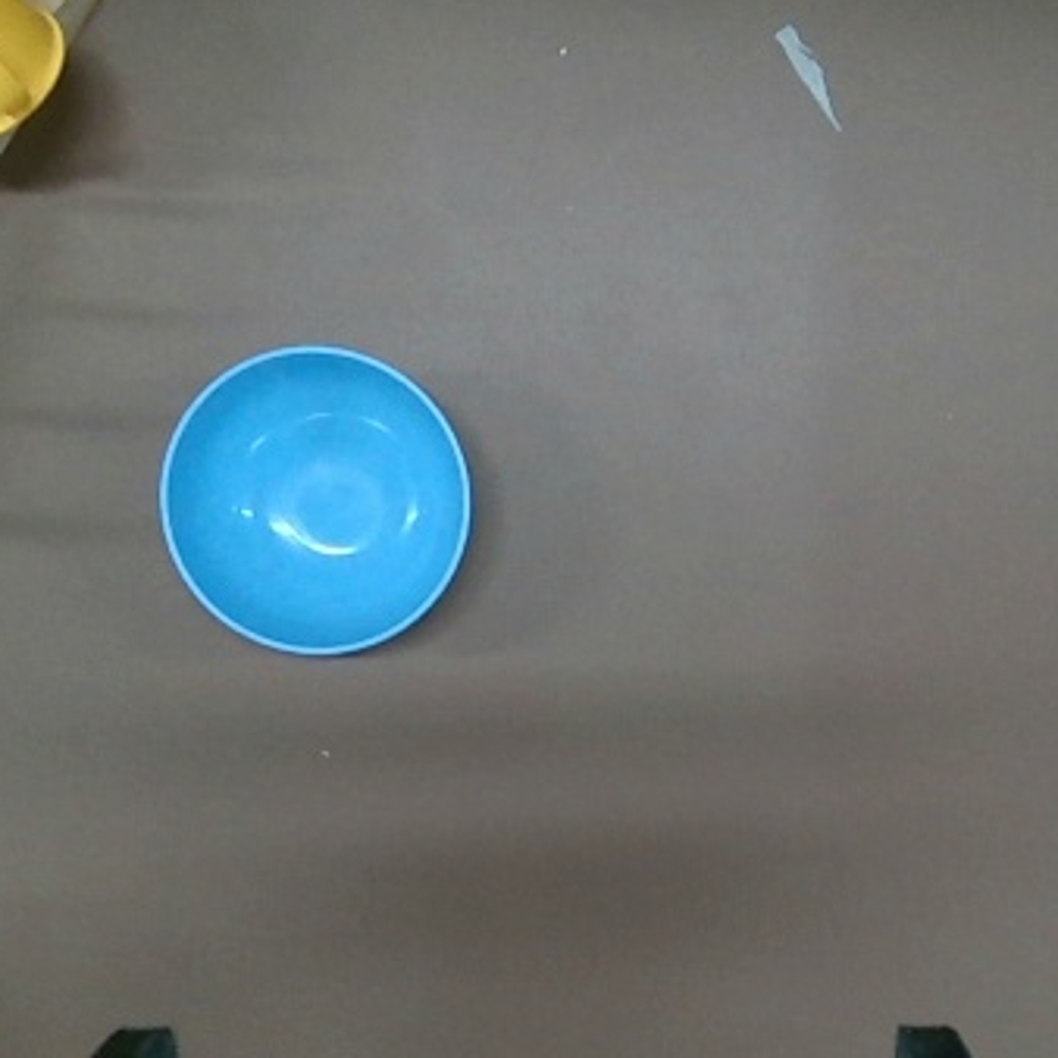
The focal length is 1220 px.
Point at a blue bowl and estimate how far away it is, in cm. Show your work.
Location: (311, 471)
Endpoints: (161, 500), (467, 500)
Size in the image = 467 − 161 = 306 px
Physical size ≈ 13.3 cm
Distance from the camera = focal length × physical size / size in the image = 1220 × 13.3 / 306 = 53.0 cm
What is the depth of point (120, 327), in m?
0.565
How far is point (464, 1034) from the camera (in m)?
0.606
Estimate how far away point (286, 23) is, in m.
0.555
